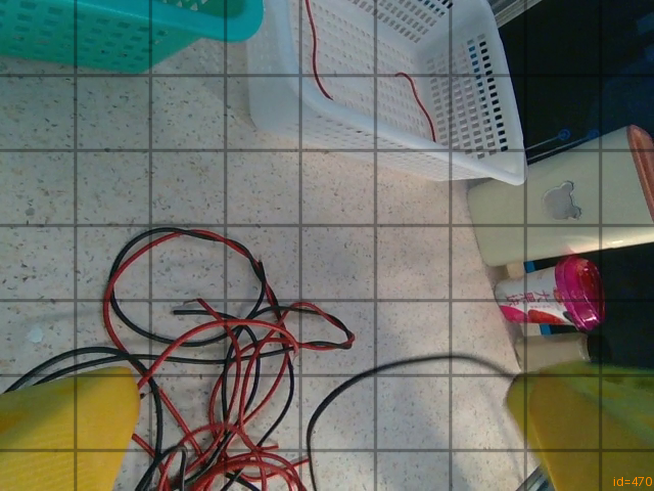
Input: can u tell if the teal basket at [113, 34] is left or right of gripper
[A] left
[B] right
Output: A
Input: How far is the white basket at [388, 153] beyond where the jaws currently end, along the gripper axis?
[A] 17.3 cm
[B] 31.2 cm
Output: B
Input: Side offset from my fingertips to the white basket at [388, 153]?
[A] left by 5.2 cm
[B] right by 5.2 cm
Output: B
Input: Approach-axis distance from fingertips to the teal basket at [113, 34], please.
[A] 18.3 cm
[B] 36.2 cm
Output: A
